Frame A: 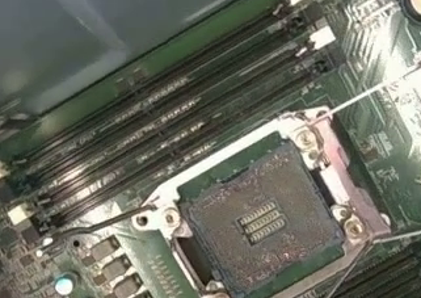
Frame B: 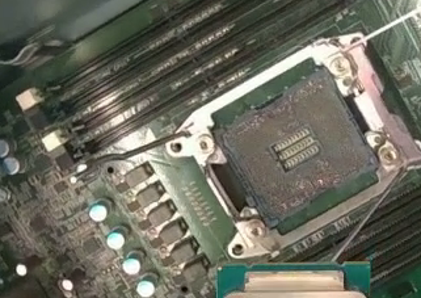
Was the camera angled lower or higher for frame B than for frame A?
Lower

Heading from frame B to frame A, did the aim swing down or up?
Up

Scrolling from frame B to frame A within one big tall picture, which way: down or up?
Up

